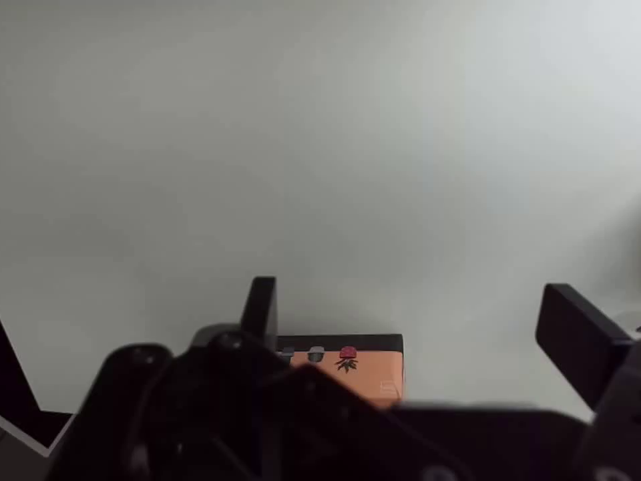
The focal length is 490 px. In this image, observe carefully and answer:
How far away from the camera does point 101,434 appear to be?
84 millimetres

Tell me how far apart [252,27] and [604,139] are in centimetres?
39.9

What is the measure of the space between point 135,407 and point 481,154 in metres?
0.532

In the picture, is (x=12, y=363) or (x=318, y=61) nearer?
(x=318, y=61)

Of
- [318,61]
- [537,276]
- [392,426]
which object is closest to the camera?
[392,426]

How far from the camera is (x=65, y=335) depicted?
801 mm

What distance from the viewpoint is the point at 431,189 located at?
588mm

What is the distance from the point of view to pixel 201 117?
1.907 feet

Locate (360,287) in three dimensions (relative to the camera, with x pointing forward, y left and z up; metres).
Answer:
(0.676, -0.055, -0.065)

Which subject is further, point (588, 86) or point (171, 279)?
point (171, 279)

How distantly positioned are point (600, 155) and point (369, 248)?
0.284m

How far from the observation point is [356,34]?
0.513m

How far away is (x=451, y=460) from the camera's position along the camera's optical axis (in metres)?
0.072

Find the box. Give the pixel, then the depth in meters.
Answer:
[356,368], 0.653 meters

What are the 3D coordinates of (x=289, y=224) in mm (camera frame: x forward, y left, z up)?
(639, 40, 21)

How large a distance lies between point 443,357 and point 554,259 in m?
0.213

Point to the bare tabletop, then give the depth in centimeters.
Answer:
(322,168), 59.3 centimeters

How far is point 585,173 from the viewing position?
0.555m

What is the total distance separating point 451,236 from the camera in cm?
61.7
